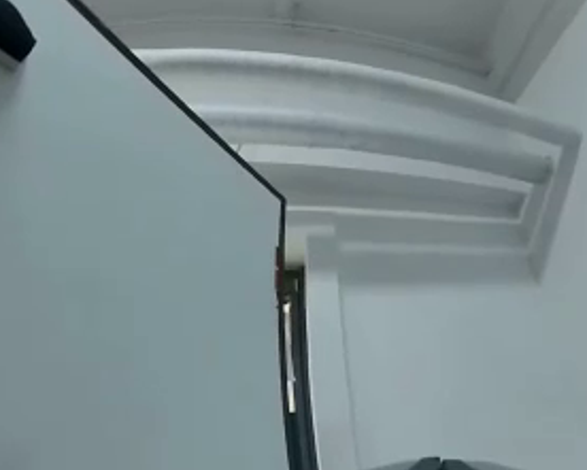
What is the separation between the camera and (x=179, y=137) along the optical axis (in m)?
0.70

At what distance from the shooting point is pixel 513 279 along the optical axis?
1157mm

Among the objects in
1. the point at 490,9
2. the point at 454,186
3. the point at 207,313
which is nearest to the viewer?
the point at 207,313

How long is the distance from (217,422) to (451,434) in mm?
803

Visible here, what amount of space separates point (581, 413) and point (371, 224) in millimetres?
1155

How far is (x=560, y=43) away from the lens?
107.6 centimetres

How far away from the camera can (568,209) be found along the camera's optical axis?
3.186ft

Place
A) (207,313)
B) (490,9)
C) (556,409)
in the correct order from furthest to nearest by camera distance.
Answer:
(490,9)
(556,409)
(207,313)

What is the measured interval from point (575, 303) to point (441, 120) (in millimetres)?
913

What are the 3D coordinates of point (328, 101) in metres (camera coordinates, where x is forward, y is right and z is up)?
(1.137, 0.099, 0.466)

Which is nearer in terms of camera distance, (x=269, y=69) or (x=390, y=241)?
(x=269, y=69)

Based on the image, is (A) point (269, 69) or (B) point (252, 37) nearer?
(A) point (269, 69)

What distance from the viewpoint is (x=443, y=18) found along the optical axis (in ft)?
5.88

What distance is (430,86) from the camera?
948 mm

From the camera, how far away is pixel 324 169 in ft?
4.28

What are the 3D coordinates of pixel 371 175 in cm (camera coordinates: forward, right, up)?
(130.9, 30.1, 24.9)

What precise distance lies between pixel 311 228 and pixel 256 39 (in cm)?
131.4

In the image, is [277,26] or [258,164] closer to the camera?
[258,164]

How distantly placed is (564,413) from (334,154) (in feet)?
4.64

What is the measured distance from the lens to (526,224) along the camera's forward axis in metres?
1.25

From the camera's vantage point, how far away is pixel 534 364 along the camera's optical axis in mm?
939

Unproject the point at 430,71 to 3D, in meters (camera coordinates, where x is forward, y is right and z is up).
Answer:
(1.815, 0.749, 1.046)

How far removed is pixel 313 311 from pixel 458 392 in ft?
1.94
